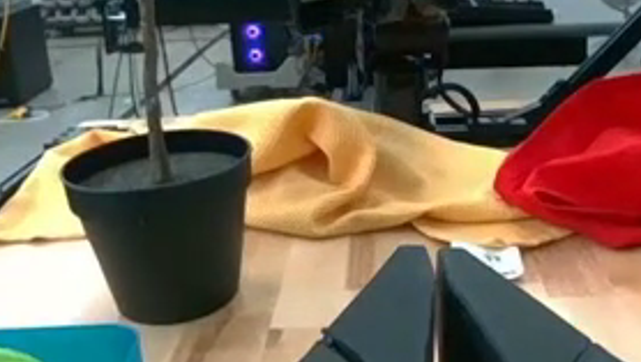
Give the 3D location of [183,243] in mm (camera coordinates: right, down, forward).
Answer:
(-88, 40, 495)

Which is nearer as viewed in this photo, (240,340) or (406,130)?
(240,340)

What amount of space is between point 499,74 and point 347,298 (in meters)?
0.607

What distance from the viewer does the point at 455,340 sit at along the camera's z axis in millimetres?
86

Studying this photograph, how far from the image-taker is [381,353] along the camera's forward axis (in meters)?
0.072

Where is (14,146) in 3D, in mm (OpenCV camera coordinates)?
(-1382, -160, 3465)

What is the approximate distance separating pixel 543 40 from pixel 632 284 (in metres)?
0.626

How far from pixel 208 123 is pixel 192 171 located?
17.6cm

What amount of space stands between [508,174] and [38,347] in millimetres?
398

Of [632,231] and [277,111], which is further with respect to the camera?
[277,111]

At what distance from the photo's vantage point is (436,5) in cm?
72.9

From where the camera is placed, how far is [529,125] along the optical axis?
0.805 meters

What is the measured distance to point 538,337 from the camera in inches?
2.95

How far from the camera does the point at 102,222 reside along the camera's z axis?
0.491 meters

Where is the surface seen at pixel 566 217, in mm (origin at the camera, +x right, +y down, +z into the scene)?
(194, 29, 582)

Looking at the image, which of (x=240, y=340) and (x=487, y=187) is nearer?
(x=240, y=340)

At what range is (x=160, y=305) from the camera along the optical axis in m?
0.513

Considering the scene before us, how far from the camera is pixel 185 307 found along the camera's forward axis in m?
0.517

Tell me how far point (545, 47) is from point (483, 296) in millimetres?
1044

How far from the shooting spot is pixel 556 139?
62.2 cm

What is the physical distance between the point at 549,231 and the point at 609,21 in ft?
1.975
